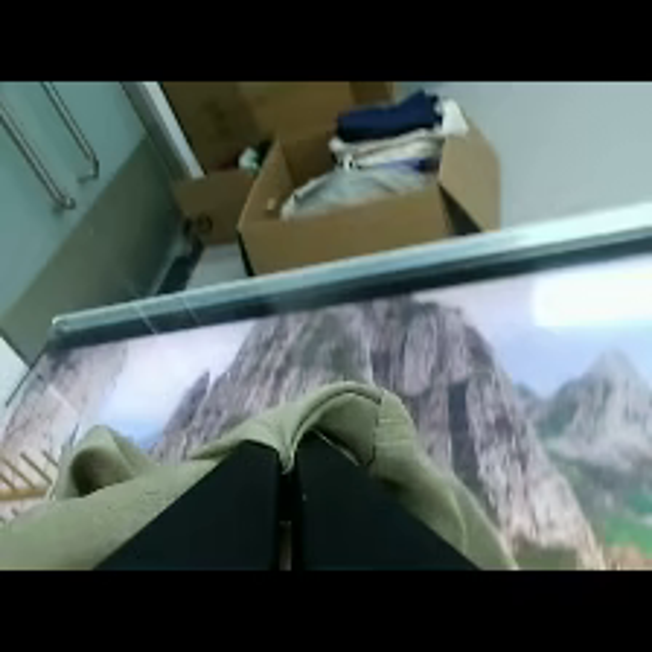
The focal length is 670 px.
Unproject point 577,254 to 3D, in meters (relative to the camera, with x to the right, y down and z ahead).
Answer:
(0.419, -0.152, 0.949)

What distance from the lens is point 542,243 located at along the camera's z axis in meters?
0.95

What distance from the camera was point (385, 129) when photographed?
178.9 centimetres

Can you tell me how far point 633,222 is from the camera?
2.856 feet

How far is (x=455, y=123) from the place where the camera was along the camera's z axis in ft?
5.64

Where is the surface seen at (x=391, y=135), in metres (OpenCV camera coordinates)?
(0.292, -0.608, 1.791)

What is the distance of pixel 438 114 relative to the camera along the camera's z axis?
5.698 ft

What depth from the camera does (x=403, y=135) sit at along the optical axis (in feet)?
5.82

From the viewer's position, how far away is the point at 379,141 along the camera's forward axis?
180.6 centimetres

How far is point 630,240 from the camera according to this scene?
2.914 feet

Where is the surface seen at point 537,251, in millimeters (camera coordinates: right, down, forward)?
(370, -160, 971)

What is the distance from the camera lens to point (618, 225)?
2.882ft
